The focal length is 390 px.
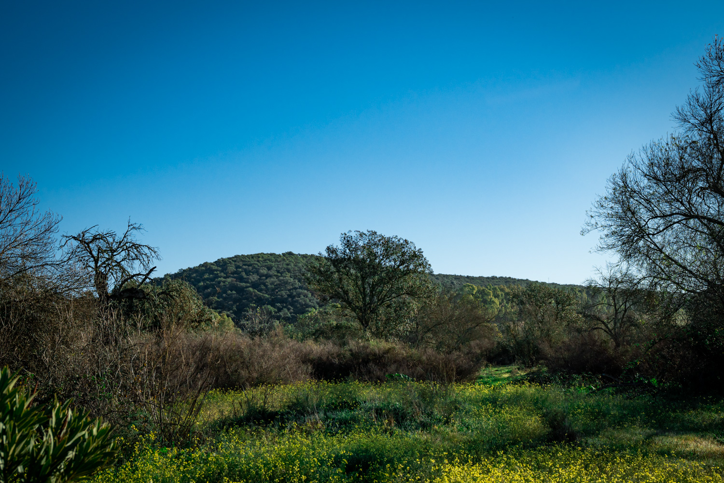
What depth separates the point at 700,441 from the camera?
25.2ft

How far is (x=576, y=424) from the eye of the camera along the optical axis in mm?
8688

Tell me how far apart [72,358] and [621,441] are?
11.0 meters

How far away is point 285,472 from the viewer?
5781 mm

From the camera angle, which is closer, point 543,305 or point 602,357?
point 602,357

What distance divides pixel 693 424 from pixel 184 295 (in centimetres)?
1769

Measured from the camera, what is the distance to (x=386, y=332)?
2388cm

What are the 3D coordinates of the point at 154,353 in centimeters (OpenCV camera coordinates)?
(-434, 234, 804)

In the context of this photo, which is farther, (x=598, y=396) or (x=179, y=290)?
(x=179, y=290)

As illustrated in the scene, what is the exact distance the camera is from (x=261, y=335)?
74.2 feet

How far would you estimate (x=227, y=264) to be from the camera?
4938cm

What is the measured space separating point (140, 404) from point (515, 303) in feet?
121

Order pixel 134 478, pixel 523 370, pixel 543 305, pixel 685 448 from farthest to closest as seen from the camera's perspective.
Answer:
pixel 543 305 > pixel 523 370 > pixel 685 448 > pixel 134 478

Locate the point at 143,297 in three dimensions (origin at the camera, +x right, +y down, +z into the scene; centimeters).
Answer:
(-897, 231, 1581)

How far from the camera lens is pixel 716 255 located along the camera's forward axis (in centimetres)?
1052

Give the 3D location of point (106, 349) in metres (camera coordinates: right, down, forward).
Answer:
(-5.10, 2.15, 7.69)

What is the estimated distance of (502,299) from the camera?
205 ft

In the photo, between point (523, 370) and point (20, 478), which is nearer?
point (20, 478)

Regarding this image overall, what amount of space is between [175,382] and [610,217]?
13.5 meters

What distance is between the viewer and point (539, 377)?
17.0 meters

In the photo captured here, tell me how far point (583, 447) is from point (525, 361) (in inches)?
758

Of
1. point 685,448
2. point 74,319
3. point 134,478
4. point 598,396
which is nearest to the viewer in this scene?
point 134,478

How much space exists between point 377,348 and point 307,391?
7.64 m
